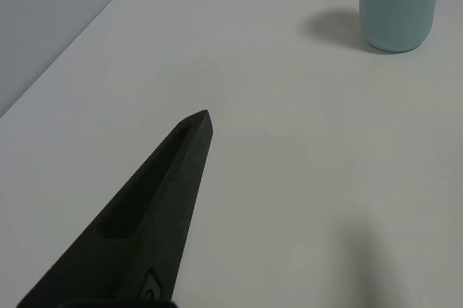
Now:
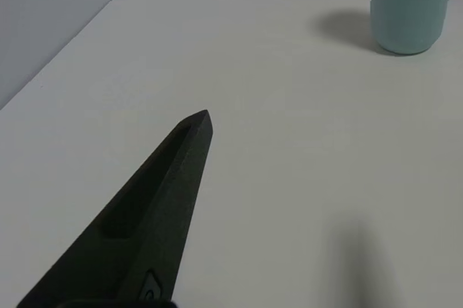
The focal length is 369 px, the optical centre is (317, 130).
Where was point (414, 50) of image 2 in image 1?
[405, 48]
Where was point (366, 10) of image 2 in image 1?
[355, 10]
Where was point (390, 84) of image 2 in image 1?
[381, 83]
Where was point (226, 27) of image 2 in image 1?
[216, 32]
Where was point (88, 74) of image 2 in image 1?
[80, 85]
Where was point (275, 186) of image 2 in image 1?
[269, 190]
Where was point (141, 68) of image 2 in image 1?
[133, 77]
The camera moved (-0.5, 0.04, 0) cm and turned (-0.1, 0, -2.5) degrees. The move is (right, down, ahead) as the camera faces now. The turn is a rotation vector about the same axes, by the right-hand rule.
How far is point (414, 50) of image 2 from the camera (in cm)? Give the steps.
In image 1: (405, 48)
Lens distortion: small
Without the rotation = (405, 48) rotated by (0.1, 0, 2.5) degrees = (409, 51)
Disparity in x = 409 - 414 = -5 px, too small to triangulate
Depth by eye ~ 32.9 cm
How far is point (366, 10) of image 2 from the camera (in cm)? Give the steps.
In image 1: (355, 10)
Lens distortion: small
Without the rotation = (355, 10) rotated by (0.1, 0, 2.5) degrees = (360, 11)
Disparity in x = 360 - 366 = -6 px, too small to triangulate
Depth by eye ~ 40.9 cm
